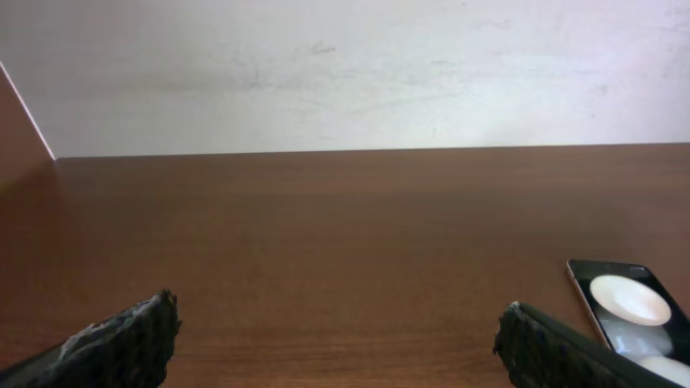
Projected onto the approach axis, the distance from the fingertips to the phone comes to six inches.
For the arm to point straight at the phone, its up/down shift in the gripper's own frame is six inches down.
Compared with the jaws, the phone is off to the right.
